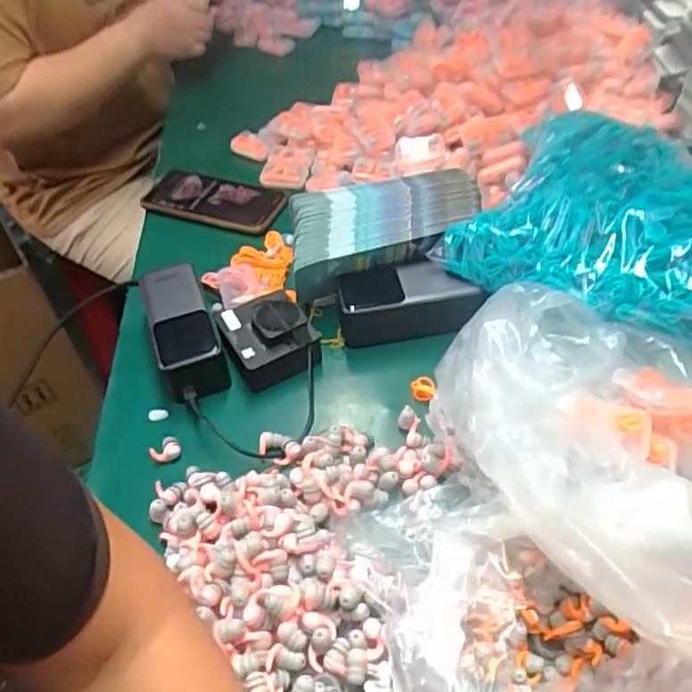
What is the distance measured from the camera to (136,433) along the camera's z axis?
53.4 cm

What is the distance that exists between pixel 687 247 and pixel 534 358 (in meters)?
0.171

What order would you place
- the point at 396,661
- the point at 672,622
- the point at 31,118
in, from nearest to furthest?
the point at 672,622, the point at 396,661, the point at 31,118

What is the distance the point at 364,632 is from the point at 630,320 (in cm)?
30.4

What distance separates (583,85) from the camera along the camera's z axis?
28.05 inches

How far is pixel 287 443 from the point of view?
504 mm

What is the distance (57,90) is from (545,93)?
775 mm

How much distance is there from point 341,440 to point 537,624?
19.2cm

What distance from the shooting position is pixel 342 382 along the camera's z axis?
560 millimetres

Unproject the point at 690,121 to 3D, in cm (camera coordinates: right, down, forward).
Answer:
(39.0, -25.4, 71.1)

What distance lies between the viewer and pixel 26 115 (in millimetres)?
1031

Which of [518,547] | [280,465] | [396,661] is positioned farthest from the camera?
[280,465]

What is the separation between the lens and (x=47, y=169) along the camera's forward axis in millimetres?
1039

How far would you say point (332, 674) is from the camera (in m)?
0.377

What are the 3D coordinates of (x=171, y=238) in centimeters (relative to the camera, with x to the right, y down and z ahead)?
(-21.3, -13.1, 76.6)

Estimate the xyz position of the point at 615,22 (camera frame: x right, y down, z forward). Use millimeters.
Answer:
(324, -388, 755)

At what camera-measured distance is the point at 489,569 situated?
40.9cm

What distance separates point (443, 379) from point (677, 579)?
0.203m

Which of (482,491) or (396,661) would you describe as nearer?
(396,661)

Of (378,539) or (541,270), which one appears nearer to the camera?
(378,539)

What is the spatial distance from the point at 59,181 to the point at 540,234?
2.768 feet

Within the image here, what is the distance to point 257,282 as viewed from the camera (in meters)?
0.611

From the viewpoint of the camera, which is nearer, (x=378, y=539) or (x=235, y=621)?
(x=235, y=621)
